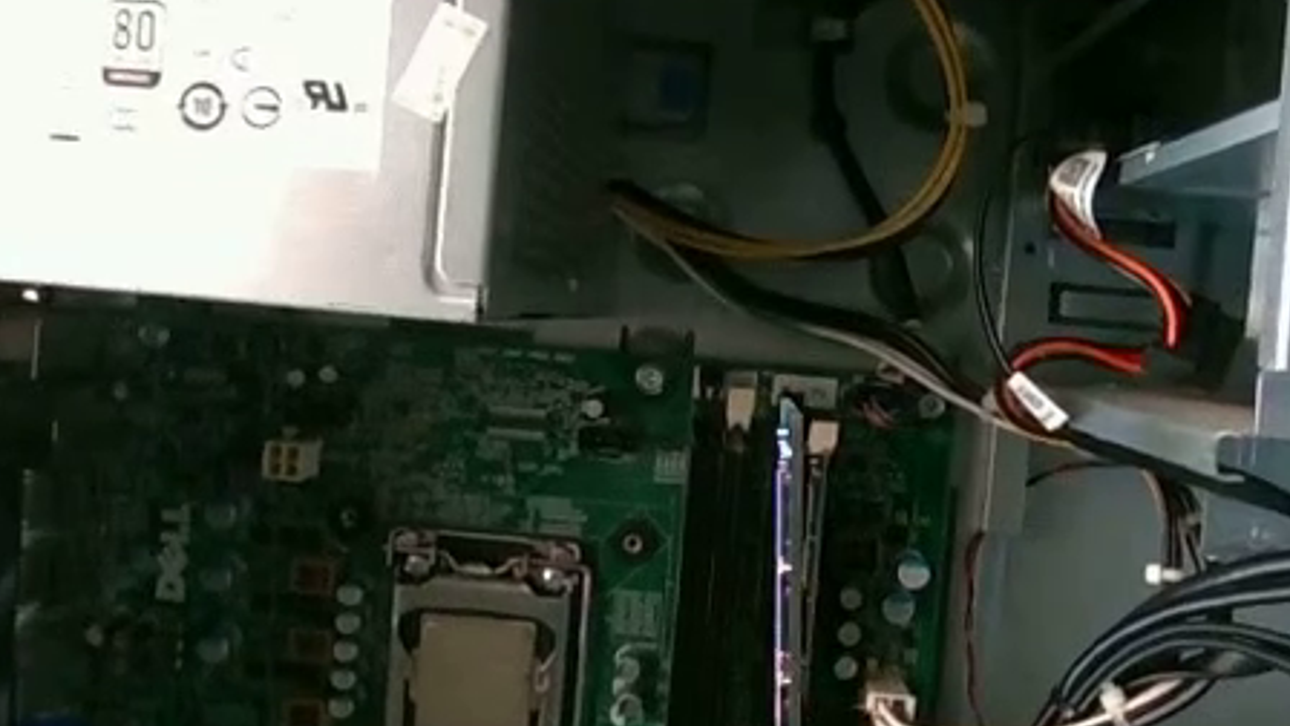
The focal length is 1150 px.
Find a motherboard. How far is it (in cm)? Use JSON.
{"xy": [358, 568], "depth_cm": 29.9}
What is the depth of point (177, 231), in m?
0.157
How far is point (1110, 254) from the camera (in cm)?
22.9
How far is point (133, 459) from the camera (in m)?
0.301
